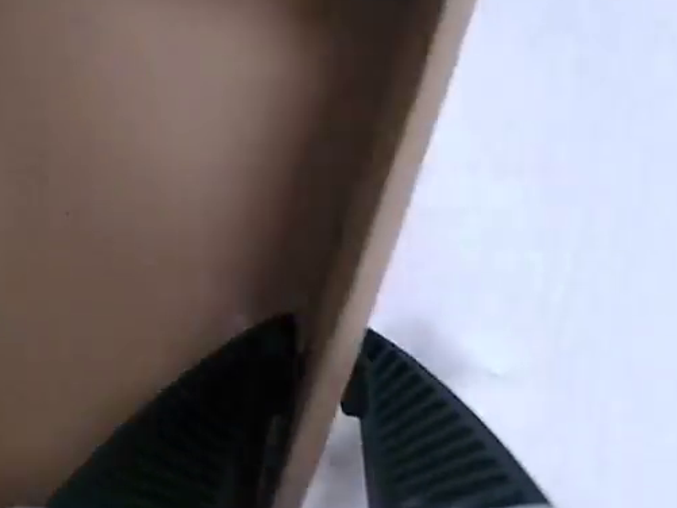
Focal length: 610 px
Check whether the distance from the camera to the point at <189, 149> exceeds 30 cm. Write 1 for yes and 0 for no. 0
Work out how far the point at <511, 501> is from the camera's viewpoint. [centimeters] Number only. 8.3
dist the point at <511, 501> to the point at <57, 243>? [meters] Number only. 0.111
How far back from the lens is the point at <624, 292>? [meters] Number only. 0.143
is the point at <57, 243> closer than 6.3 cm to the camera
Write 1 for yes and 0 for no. 0
